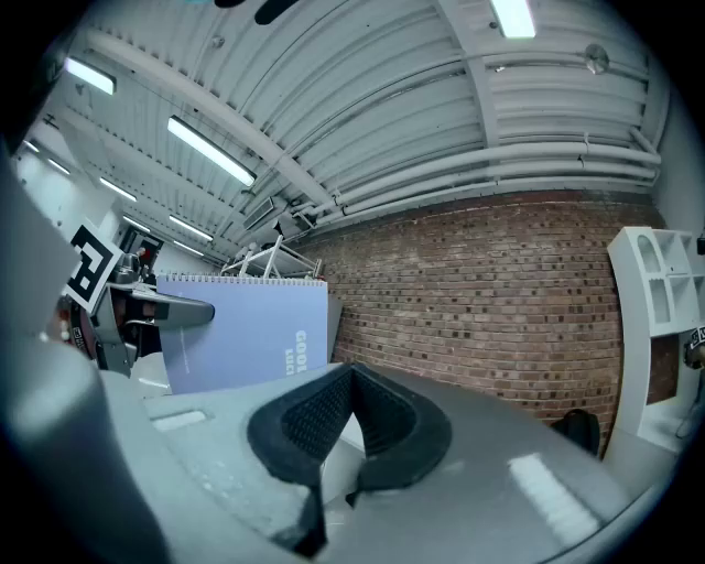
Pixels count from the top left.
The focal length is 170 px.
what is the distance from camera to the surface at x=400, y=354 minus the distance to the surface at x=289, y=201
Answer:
Around -1.14 meters.
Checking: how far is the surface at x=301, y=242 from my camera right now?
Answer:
Around 2.67 meters.
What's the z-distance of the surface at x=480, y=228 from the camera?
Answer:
Around 1.13 meters.
